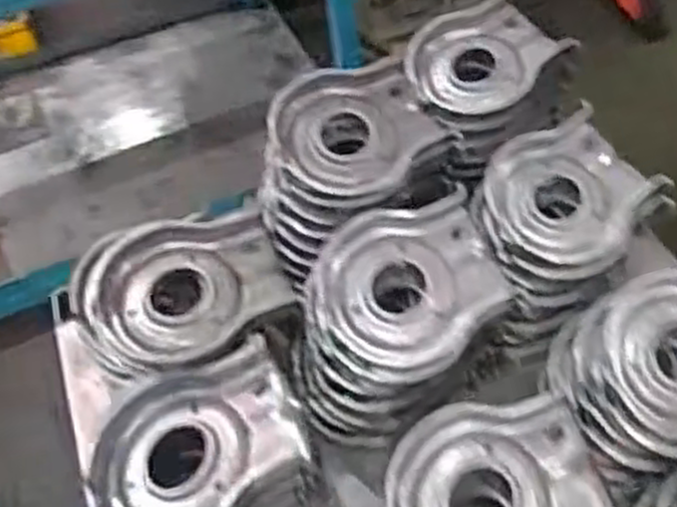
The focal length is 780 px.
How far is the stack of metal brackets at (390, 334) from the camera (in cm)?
54.7
